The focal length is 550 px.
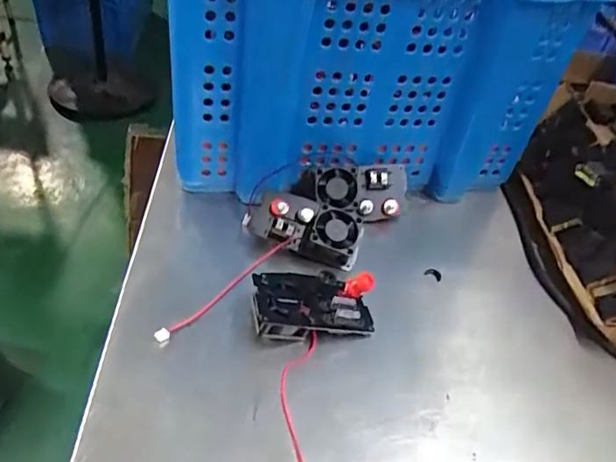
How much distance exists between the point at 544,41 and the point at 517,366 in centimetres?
24.9

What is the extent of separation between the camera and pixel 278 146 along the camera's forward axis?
520 millimetres

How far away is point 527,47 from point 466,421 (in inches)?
11.25

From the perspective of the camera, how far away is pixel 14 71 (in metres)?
2.010

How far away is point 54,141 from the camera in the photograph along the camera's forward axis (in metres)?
1.816

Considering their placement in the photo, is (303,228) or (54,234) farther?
(54,234)

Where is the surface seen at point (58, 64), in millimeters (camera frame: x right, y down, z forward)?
(-1085, -724, 2372)

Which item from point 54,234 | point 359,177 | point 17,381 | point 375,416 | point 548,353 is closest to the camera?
point 375,416

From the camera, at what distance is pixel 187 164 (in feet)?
1.685

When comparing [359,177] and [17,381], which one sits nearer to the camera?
[359,177]

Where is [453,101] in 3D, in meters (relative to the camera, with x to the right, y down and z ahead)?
(0.127, -0.113, 0.477)

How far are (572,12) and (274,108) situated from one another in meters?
0.250

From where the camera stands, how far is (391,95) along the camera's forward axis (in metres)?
0.455

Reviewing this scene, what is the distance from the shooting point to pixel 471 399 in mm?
395

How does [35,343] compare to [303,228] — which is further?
[35,343]

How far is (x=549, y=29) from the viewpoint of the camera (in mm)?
406

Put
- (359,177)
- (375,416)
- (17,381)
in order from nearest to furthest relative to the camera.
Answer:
(375,416)
(359,177)
(17,381)

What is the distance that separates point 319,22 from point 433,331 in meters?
0.251

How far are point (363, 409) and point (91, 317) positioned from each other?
1.102 metres

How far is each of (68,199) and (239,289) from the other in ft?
4.283

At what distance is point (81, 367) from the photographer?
121.6cm

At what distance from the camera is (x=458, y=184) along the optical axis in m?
0.546

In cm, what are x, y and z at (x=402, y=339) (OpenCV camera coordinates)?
(7.3, 8.3, 41.9)
